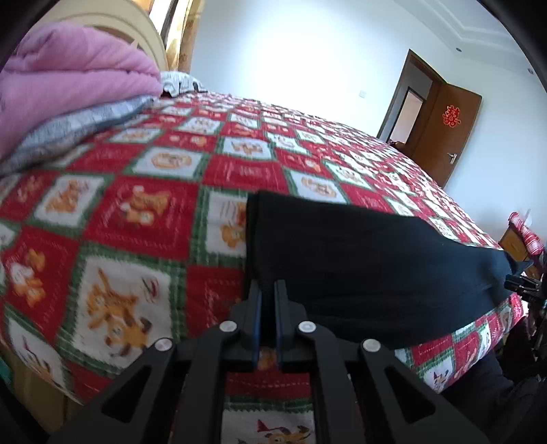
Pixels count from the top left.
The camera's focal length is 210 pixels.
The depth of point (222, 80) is 175.9 centimetres.
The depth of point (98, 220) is 13.6 centimetres.
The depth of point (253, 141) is 34.4 centimetres.
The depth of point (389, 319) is 13.2 centimetres.
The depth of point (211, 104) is 65.7 centimetres.
